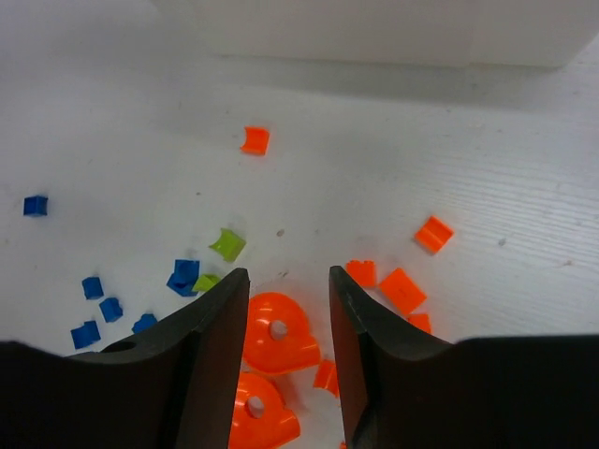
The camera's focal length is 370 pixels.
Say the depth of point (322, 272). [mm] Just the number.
230
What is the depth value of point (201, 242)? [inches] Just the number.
10
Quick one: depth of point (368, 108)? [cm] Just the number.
23
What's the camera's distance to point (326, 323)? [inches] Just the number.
9
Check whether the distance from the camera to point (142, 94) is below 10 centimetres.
No.
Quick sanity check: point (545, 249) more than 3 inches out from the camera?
Yes.
